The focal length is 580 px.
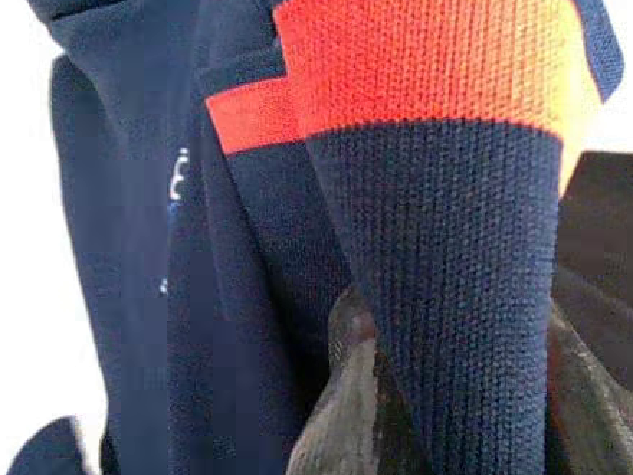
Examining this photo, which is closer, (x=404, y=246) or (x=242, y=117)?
(x=404, y=246)

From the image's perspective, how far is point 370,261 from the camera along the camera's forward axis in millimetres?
61

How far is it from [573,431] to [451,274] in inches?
0.83

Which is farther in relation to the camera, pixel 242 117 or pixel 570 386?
pixel 242 117

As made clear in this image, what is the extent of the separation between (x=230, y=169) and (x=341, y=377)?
5.4 cm

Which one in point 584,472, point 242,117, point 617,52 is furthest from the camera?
point 242,117

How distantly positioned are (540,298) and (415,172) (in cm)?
1.8

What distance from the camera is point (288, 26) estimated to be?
0.225 ft

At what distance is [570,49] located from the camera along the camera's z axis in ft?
0.205

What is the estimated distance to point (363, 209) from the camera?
6.2 cm

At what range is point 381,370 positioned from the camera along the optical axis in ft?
0.207

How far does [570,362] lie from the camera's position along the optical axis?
0.215 ft

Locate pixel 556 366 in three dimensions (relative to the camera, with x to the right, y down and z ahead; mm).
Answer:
(28, 15, 65)

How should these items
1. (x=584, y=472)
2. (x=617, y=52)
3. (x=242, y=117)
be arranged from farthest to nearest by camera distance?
(x=242, y=117) > (x=617, y=52) > (x=584, y=472)

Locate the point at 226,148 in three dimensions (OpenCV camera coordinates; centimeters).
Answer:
(-1.6, -1.6, 10.8)

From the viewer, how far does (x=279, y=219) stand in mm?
105

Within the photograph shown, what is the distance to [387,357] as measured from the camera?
6.1 cm

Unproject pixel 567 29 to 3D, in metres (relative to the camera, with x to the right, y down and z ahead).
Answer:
(0.027, -0.022, 0.062)

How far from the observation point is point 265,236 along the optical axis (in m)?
0.107

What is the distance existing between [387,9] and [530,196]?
0.025m

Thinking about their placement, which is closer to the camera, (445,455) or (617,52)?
(445,455)
